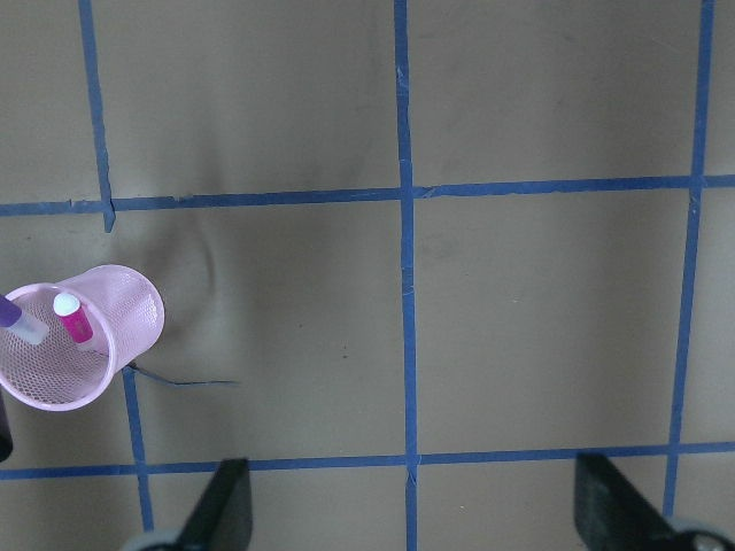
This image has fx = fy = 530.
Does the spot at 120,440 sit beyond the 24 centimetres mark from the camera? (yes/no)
Yes
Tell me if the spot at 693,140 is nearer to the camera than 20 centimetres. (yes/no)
No
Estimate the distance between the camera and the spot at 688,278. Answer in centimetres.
Roughly 45.2 centimetres
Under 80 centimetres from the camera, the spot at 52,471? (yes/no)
Yes
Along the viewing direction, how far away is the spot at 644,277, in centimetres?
Roughly 45.1 centimetres
